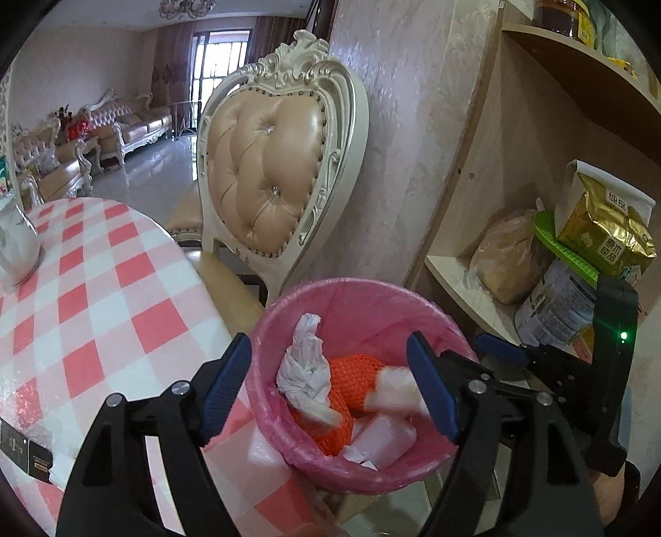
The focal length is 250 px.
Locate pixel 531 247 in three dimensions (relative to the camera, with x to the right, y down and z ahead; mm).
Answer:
(267, -31, 259)

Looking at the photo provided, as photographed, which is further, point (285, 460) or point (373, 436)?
point (373, 436)

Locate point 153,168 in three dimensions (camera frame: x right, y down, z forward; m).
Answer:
(-2.386, -1.386, 2.627)

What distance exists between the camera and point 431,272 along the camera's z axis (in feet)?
1.145

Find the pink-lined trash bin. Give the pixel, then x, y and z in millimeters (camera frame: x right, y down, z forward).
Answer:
(364,454), at (43, 231, 258)

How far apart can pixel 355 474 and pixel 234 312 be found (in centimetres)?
51.8

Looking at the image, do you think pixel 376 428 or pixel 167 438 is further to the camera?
pixel 376 428

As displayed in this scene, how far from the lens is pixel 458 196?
0.982ft

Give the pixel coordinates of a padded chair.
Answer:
(269, 174)

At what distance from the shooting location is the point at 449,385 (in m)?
0.074

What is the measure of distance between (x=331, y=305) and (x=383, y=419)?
16.1cm

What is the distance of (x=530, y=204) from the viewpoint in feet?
1.024

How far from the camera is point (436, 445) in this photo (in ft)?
0.638

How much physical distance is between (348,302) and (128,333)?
271 mm

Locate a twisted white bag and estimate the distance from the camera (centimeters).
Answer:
(305, 359), 29.7 centimeters

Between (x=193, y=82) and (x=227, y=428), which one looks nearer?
(x=227, y=428)

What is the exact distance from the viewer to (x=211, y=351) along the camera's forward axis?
0.217 meters

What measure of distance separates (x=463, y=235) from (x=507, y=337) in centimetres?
16.5

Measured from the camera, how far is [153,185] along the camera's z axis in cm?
227.0

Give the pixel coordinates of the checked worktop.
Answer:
(103, 298)

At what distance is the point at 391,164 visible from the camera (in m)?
0.353

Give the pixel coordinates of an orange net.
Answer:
(351, 371)
